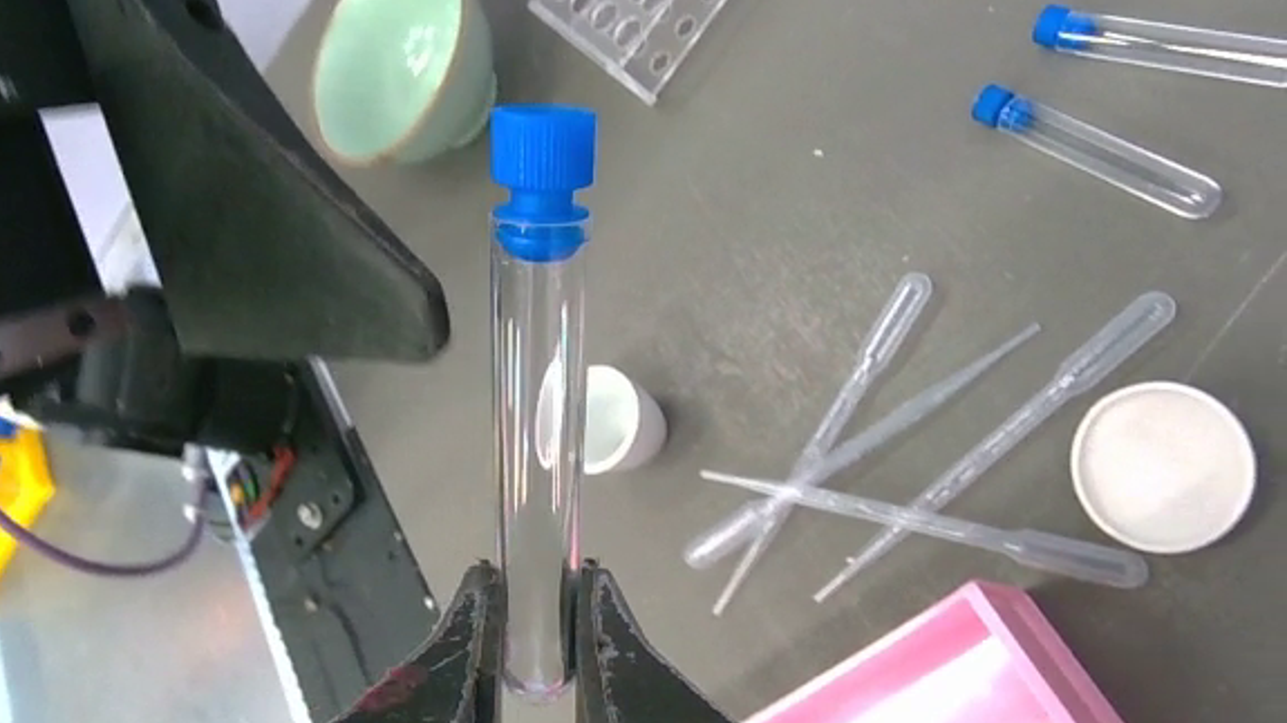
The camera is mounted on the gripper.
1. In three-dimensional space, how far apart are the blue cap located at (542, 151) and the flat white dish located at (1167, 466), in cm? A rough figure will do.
approx 25 centimeters
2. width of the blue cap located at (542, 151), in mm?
Close to 11 millimeters.
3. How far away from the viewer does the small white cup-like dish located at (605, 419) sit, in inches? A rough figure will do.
The depth is 15 inches.
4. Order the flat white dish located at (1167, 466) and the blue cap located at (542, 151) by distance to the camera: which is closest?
The blue cap is nearer.
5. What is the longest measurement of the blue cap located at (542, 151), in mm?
Roughly 17 millimeters.
